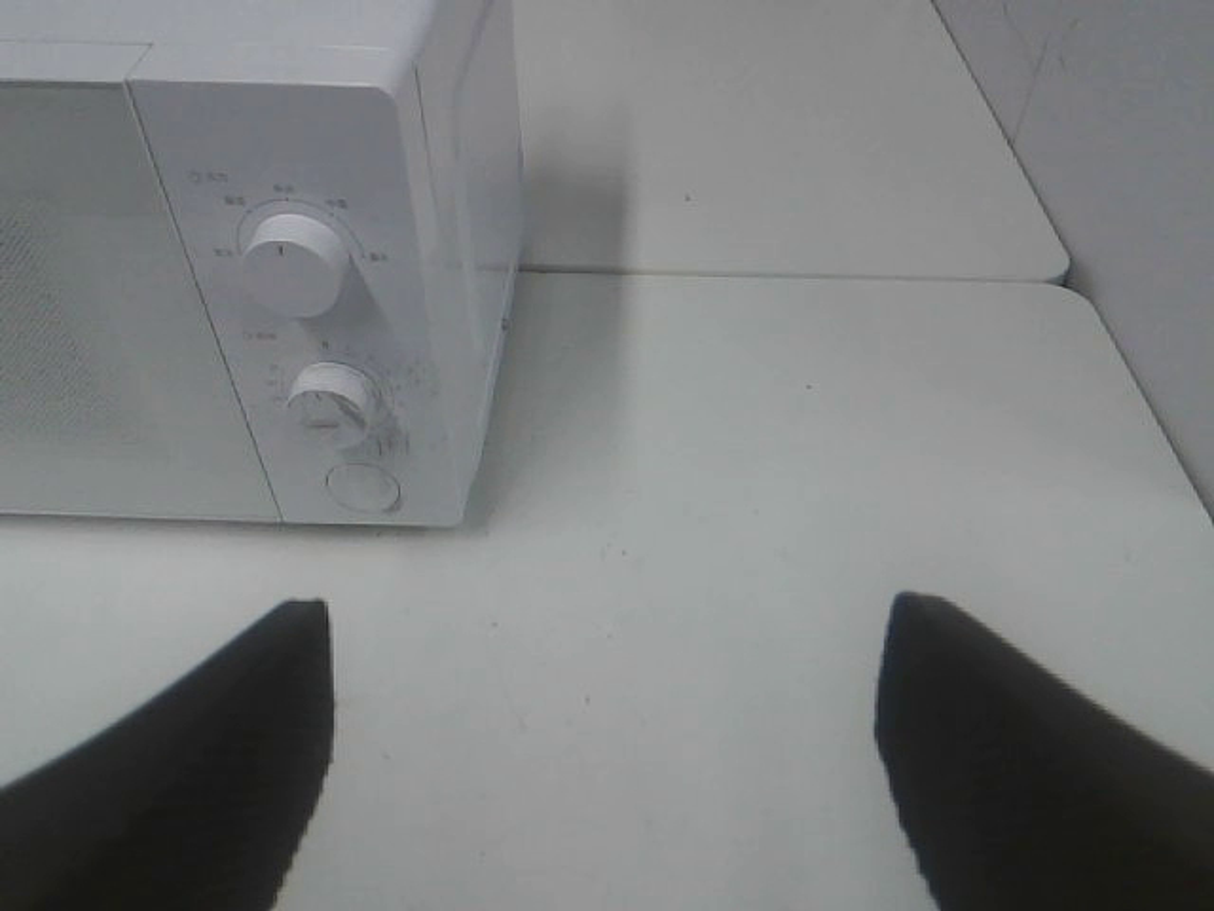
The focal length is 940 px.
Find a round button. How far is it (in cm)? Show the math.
Location: (365, 488)
Endpoints: (329, 488), (399, 488)
Apparent size = 399 - 329 = 70 px
True size ≈ 3.5 cm
Depth = focal length · true size / apparent size = 940 · 3.5 / 70 = 47.0 cm
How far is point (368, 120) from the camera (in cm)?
33.2
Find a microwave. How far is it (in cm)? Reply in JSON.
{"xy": [262, 198], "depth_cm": 35.4}
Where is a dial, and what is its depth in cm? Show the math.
Location: (334, 403)
Endpoints: (294, 382), (377, 423)
Apparent size = √((377 - 294)² + (423 - 382)²) = 93 px
True size ≈ 3.8 cm
Depth = focal length · true size / apparent size = 940 · 3.8 / 93 = 38.4 cm
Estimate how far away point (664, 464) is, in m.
0.542
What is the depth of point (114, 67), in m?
0.330
